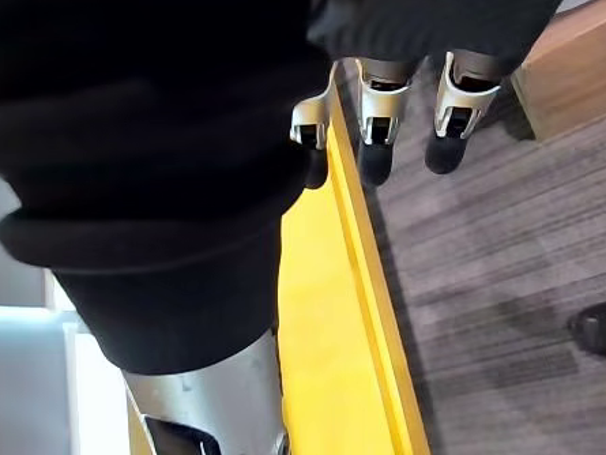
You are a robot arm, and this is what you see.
does the camera sit more than 0.3 m from pixel (568, 195)
(Y/N) Y
Camera distance of pixel (441, 194) in m? 0.638 m
distance from camera to pixel (597, 11) in m? 0.395 m
please estimate depth for pixel (467, 338)
Answer in m. 0.568 m
i need the depth for pixel (450, 251)
Answer in m. 0.611 m
Estimate the distance between the camera and pixel (583, 138). Answer in m. 0.545 m
Work out how far pixel (462, 421) is from the camera's viewpoint. Answer in m. 0.547 m
Please give distance of pixel (441, 194) from pixel (462, 421). Answer in m. 0.337 m
